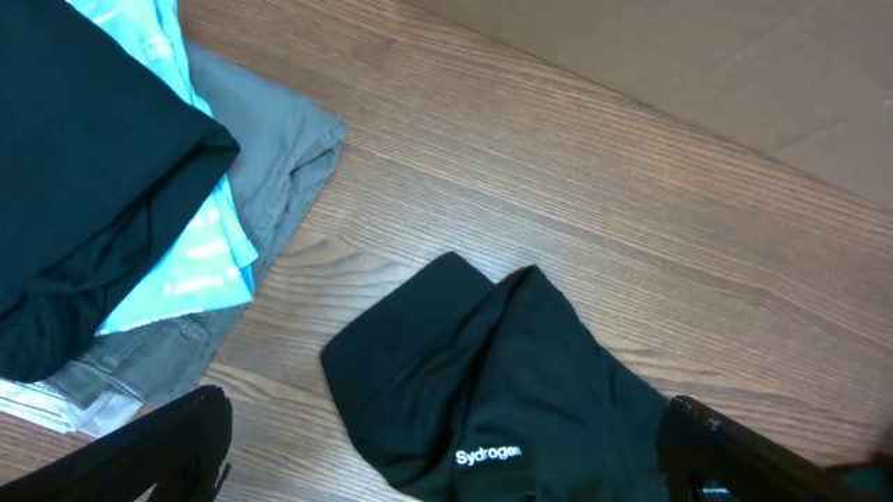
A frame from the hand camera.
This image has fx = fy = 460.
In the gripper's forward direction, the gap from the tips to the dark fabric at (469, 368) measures 233 millimetres.
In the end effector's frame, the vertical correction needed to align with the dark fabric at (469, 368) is 187 millimetres down.
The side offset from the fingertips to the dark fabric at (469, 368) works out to 18 millimetres to the right.
